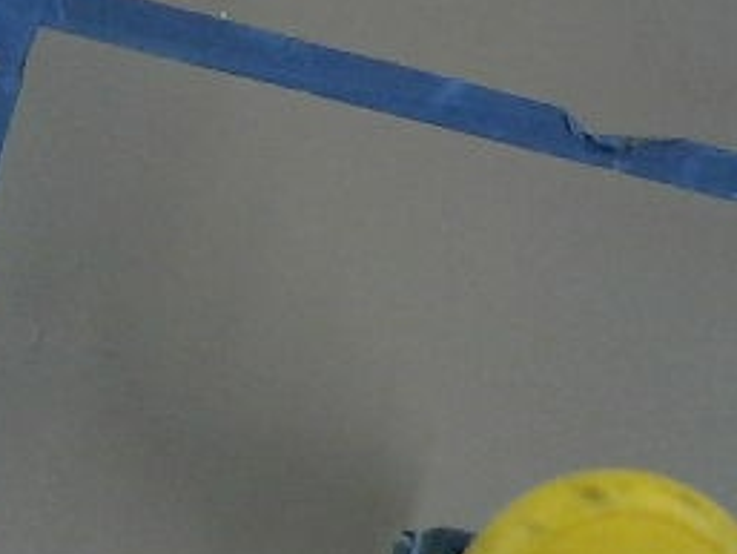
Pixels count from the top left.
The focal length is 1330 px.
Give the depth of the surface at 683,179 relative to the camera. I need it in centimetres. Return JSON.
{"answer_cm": 25.8}
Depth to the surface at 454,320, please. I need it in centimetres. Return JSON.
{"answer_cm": 25.2}
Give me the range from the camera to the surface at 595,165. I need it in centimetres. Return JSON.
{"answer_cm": 25.7}
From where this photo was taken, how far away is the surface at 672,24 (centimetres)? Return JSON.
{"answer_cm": 26.1}
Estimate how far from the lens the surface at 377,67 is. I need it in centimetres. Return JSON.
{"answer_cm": 25.7}
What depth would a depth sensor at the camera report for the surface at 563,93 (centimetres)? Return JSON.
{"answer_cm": 25.9}
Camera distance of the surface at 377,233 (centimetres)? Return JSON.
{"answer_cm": 25.3}
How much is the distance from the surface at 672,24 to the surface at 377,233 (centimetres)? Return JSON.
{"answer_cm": 7.3}
